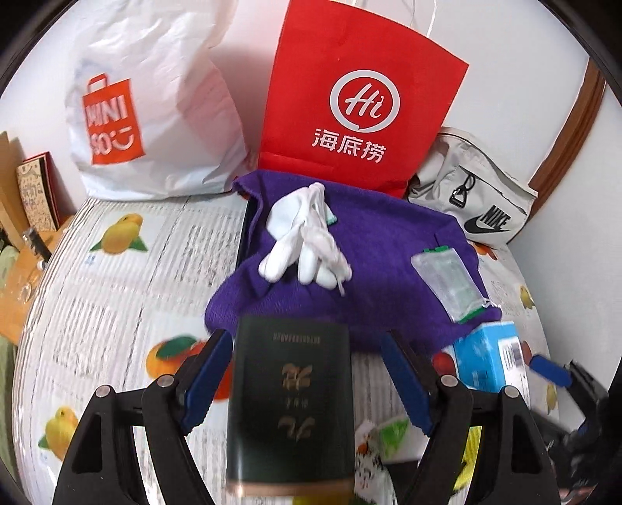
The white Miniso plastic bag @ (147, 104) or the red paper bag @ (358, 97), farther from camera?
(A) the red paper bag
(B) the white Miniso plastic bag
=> A
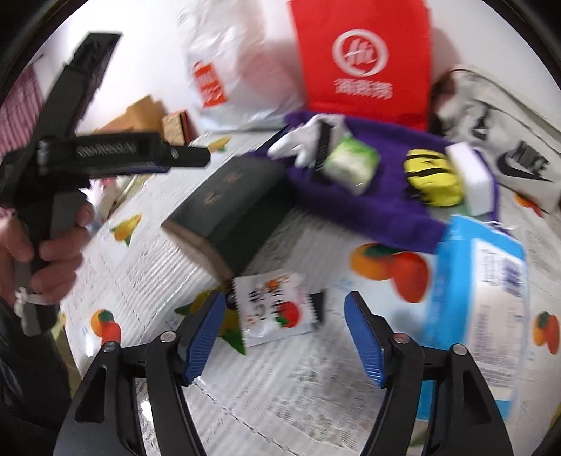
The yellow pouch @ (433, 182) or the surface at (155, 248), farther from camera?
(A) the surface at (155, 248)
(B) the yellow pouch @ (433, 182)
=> A
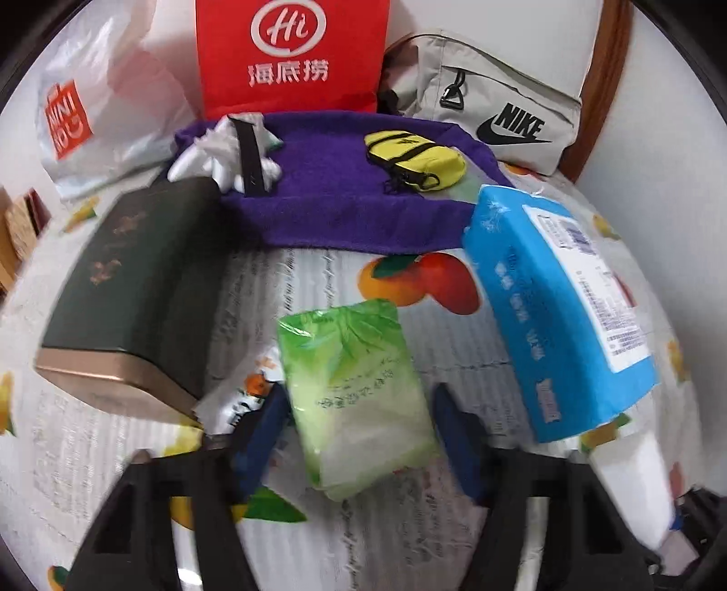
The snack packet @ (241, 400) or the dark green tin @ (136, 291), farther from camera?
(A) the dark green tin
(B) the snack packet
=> B
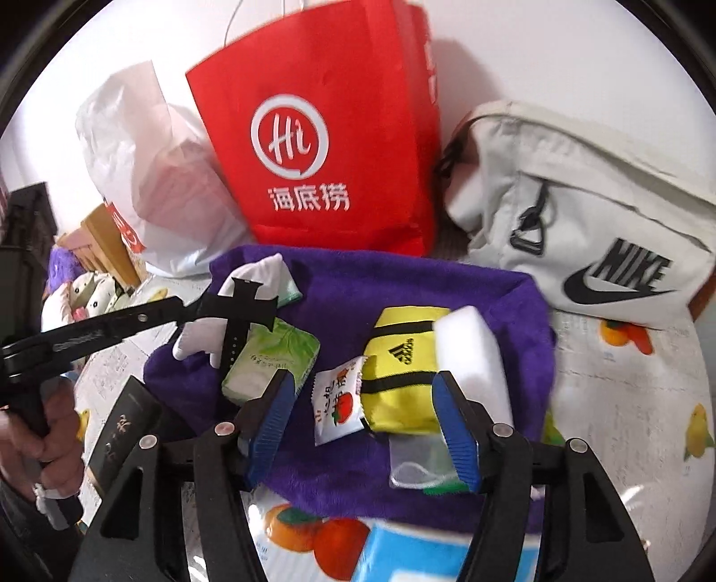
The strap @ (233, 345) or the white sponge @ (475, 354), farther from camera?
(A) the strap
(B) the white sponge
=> A
